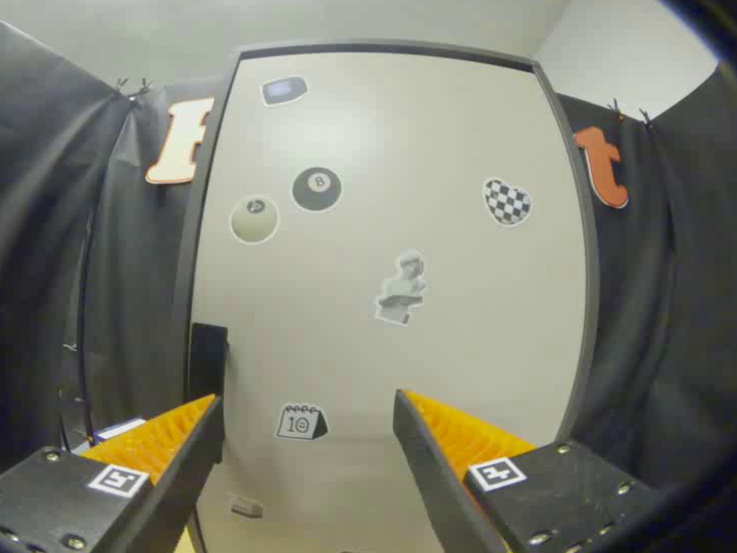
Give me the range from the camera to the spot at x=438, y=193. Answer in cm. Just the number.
24.2

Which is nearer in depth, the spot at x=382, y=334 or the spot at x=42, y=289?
spot at x=382, y=334

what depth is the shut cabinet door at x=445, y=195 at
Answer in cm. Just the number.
24.2

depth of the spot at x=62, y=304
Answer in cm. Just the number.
63.1

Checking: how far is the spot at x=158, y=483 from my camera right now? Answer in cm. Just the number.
6.2

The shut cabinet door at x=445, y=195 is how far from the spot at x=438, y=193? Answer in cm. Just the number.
0.6

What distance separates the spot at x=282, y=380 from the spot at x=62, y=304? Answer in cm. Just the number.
89.2

